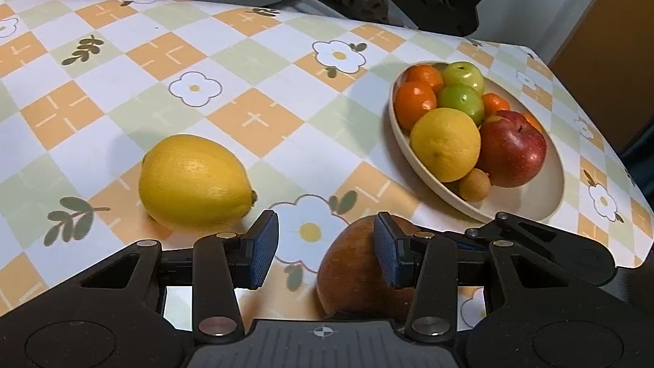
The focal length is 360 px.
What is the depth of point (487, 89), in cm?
37.8
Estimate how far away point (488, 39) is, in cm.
138.8
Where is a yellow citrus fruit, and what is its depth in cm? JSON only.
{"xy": [446, 143], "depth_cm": 24.7}
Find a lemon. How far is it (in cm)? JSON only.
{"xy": [195, 181], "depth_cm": 17.5}
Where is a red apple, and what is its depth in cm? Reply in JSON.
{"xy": [514, 147], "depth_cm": 25.9}
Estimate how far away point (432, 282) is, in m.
0.08
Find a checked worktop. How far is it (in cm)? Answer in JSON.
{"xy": [89, 78], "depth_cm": 25.7}
